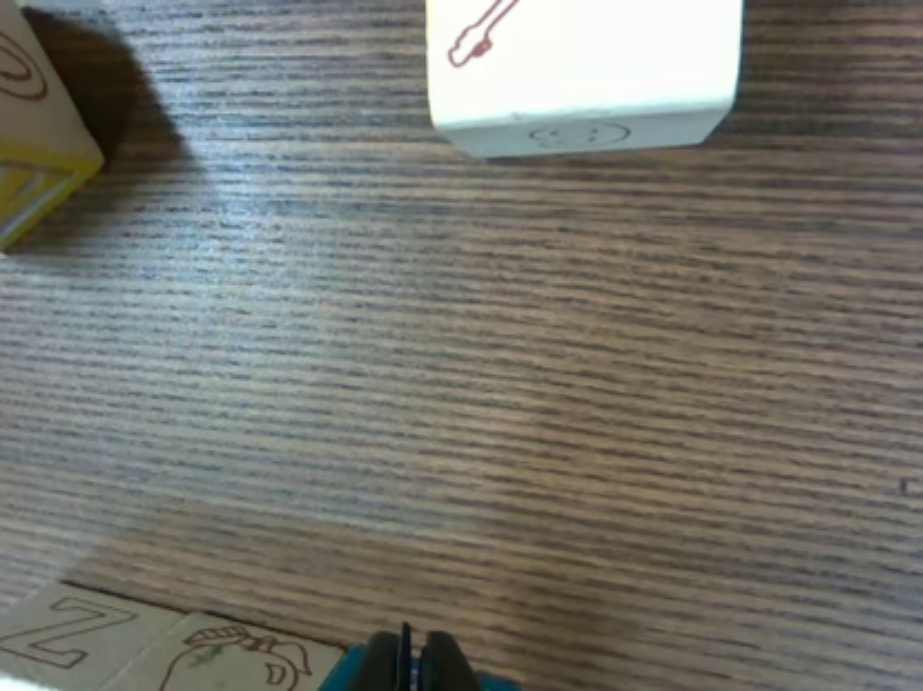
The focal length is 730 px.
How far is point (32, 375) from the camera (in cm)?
13.2
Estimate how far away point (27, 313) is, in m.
0.129
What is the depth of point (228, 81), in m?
0.111
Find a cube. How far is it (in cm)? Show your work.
Pixel: (600, 74)
Opposite edges: (429, 79), (736, 79)
Apparent span = 736 − 429 = 307 px
Real span ≈ 3.0 cm
Distance = focal length × real span / apparent span = 730 × 3.0 / 307 = 7.1 cm
